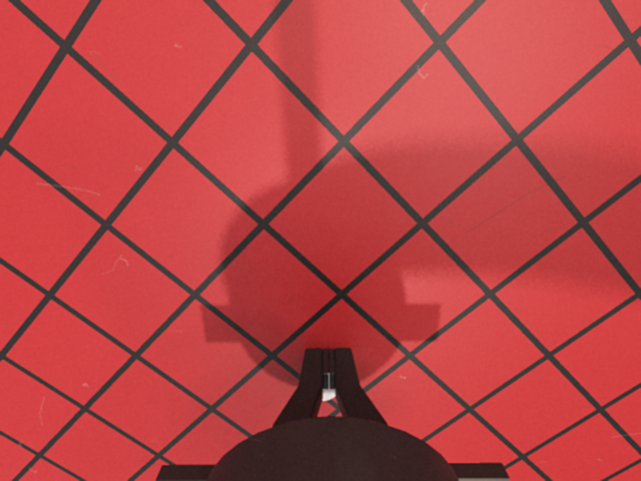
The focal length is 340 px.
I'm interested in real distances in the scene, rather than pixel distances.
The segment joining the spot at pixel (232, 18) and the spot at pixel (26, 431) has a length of 25 cm.
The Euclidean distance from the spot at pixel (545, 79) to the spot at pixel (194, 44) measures 14 cm.
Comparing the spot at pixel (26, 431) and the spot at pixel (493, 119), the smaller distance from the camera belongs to the spot at pixel (493, 119).
